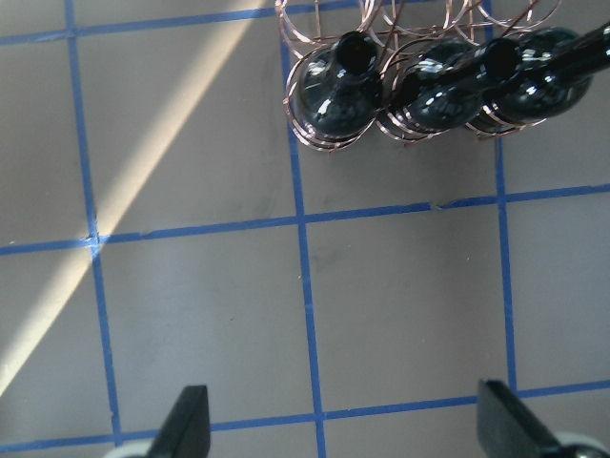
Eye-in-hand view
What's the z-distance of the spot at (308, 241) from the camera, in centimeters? 52.1 centimeters.
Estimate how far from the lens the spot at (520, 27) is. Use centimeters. 50.5 centimeters.
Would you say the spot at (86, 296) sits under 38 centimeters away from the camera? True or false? False.
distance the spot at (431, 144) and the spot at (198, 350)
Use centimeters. 36.9 centimeters.
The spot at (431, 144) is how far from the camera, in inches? 20.3 inches.
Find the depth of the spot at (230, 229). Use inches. 20.5 inches.
